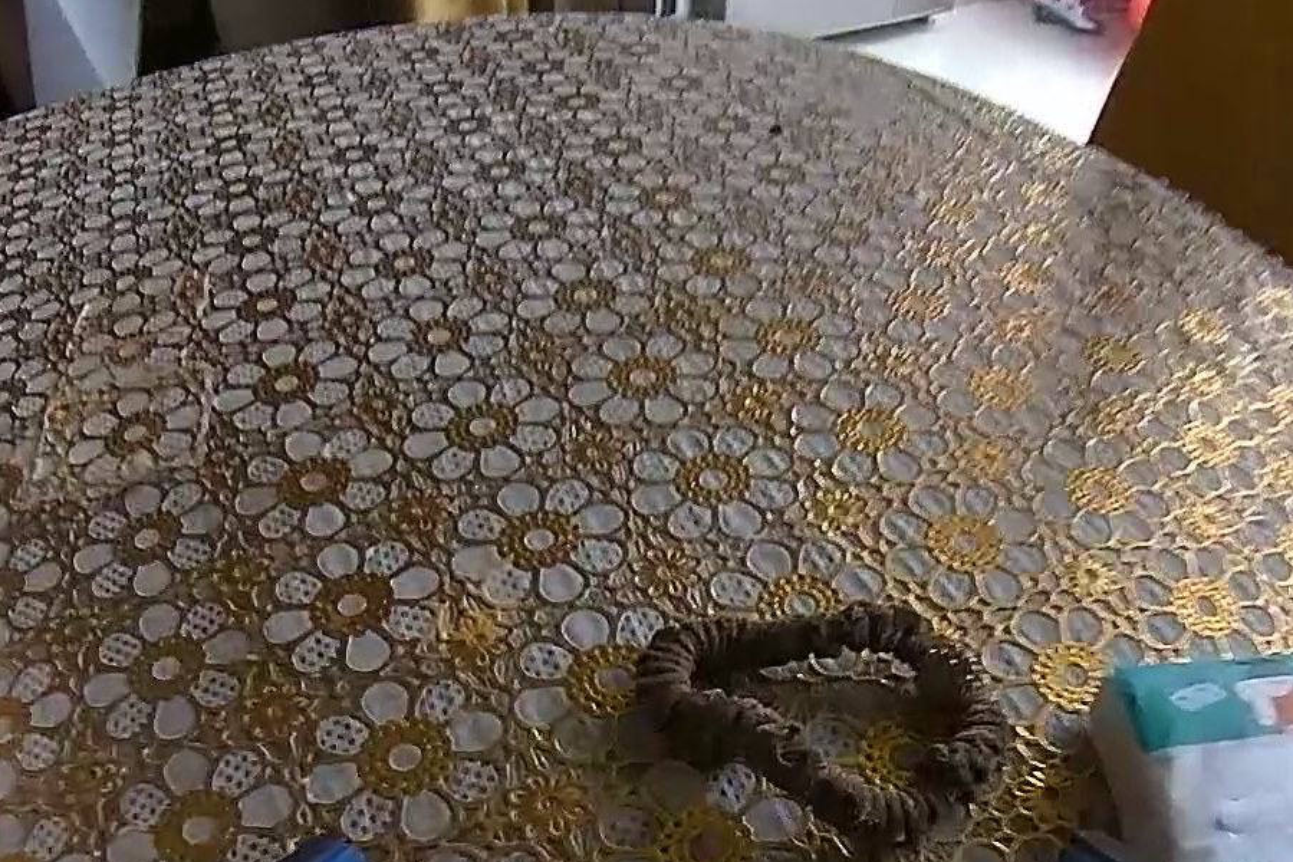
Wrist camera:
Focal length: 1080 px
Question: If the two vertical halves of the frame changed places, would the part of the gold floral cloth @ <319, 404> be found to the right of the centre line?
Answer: yes

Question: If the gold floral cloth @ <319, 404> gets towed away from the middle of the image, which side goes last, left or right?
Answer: right

